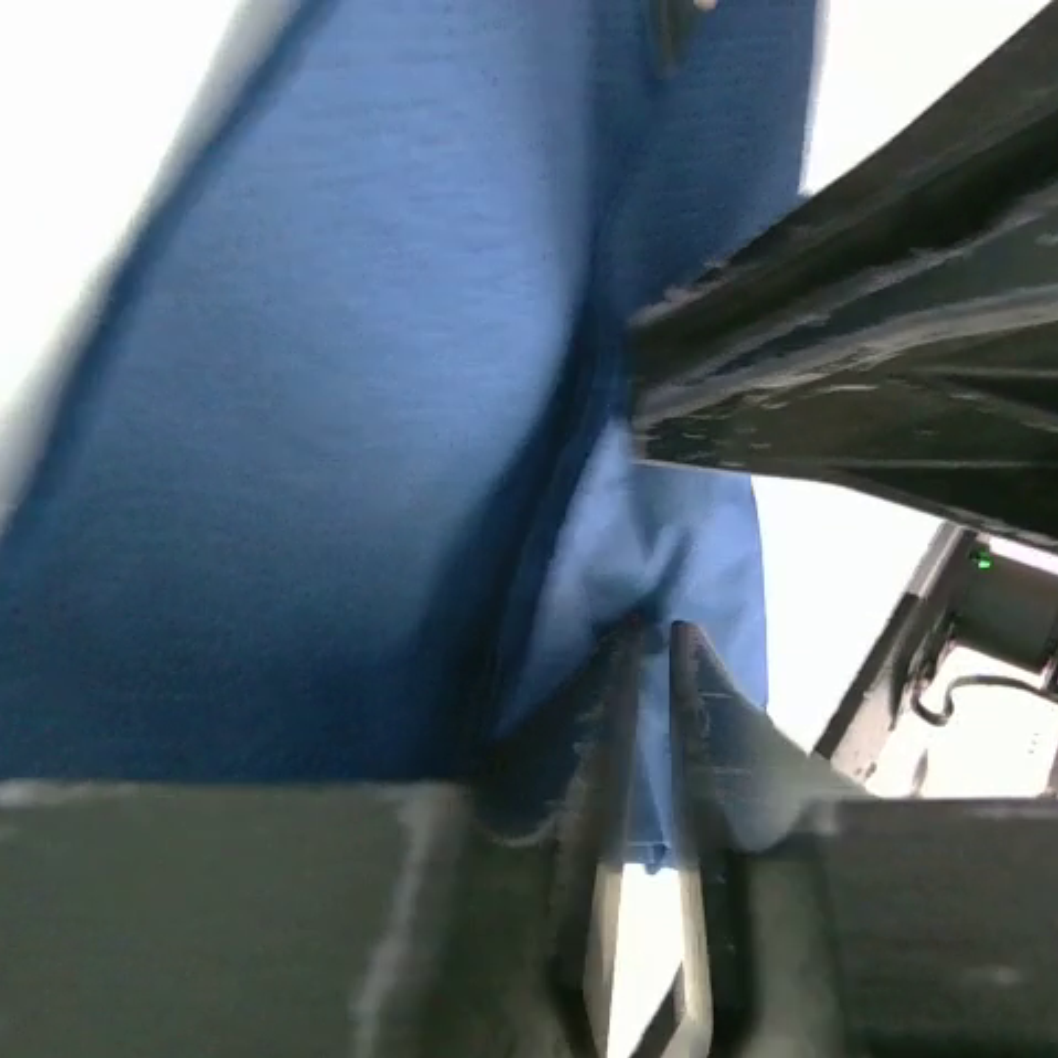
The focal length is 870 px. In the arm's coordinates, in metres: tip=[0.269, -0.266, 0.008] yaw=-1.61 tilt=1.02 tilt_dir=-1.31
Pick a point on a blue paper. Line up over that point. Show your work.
Blue paper: at (339, 398)
Going straight down, the gripper lands at: (626, 632)
Error right in the image ≈ -0.047 m
Error up in the image ≈ 0.066 m
Image right, in the arm's axes = (cos(yaw), sin(yaw)) = (cos(-1.61), sin(-1.61)) = (-0.039, -0.999)
Image up, in the arm's axes = (-sin(yaw), cos(yaw)) = (0.999, -0.039)
Move = error right × image right + error up × image up = -0.047 × (-0.039, -0.999) + 0.066 × (0.999, -0.039) = (0.068, 0.044) m
New position = tip + move = (0.269, -0.266) + (0.068, 0.044) = (0.337, -0.222) m
Length of the move = √(0.068² + 0.044²) = 0.081 m
Lined up before the move (within 0.02 m)? 0.081 ≥ 0.02, so no
